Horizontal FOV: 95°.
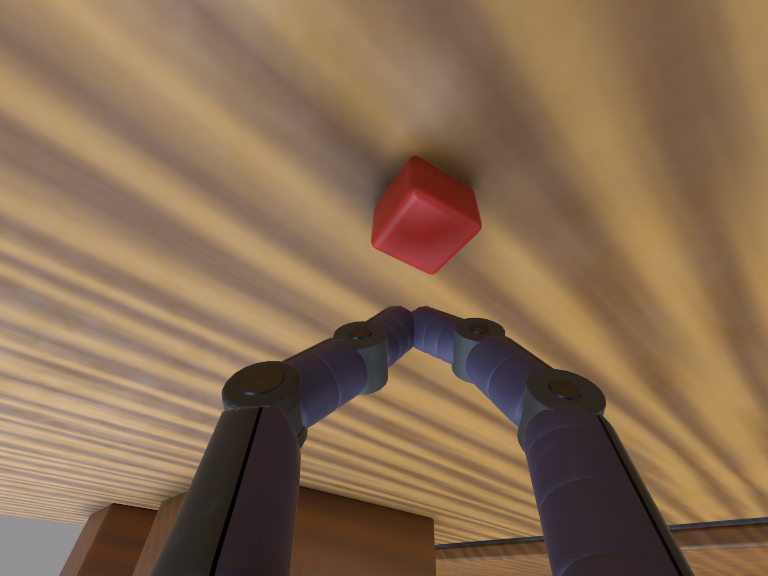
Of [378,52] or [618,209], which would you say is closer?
[378,52]

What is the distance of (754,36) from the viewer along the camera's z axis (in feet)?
0.384

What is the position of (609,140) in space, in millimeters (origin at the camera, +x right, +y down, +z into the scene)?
(92, -60, 144)

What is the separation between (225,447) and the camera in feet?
0.228

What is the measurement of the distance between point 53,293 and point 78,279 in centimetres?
3.0

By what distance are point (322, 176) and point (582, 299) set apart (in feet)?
0.557

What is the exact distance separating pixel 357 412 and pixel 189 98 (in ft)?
0.985

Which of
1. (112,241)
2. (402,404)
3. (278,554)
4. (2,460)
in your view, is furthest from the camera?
(2,460)

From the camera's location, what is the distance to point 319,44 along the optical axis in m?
0.124

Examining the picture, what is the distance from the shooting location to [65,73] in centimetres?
13.4

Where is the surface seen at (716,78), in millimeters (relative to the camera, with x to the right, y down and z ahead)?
(119, -75, 126)

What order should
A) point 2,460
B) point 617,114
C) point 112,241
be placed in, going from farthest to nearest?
point 2,460 → point 112,241 → point 617,114

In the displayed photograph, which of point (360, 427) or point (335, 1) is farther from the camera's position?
point (360, 427)

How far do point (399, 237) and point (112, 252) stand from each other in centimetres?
17.1

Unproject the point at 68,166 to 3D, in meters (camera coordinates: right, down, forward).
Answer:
(-0.145, -0.056, 0.163)

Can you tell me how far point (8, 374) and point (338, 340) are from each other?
15.77 inches

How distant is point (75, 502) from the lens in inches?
30.78

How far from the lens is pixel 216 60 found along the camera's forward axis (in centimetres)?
12.9

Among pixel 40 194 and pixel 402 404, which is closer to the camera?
pixel 40 194

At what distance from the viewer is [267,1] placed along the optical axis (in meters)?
0.115

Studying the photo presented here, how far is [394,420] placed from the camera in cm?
36.9

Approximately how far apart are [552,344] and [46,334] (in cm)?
38.0

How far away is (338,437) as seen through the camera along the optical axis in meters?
0.413
